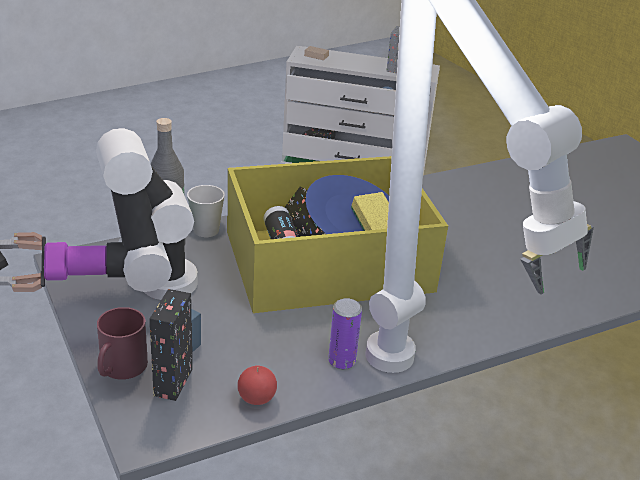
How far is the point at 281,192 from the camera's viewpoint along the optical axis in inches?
77.56

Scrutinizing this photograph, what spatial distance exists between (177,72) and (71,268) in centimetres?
322.1

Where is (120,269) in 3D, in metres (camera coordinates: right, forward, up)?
(-0.382, 1.673, -0.057)

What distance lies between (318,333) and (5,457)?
1.247 meters

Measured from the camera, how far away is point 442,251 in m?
1.807

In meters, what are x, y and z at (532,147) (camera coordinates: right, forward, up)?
(0.287, 1.178, 0.125)

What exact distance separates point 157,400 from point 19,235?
1.409ft

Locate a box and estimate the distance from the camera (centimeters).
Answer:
[171,344], 147.6 centimeters

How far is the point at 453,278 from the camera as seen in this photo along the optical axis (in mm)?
1913

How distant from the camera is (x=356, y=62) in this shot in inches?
137.11

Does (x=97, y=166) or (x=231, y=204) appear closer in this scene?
(x=231, y=204)

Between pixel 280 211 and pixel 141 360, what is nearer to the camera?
pixel 141 360

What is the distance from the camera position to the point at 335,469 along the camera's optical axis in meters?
2.527

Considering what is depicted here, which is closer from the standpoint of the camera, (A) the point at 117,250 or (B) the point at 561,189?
(B) the point at 561,189

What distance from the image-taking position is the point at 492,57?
3.977 ft

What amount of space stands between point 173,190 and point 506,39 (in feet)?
11.314

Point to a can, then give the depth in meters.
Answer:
(344, 333), 1.593 meters

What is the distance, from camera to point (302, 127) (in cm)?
366.3

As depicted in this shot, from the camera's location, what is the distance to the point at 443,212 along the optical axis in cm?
214.1
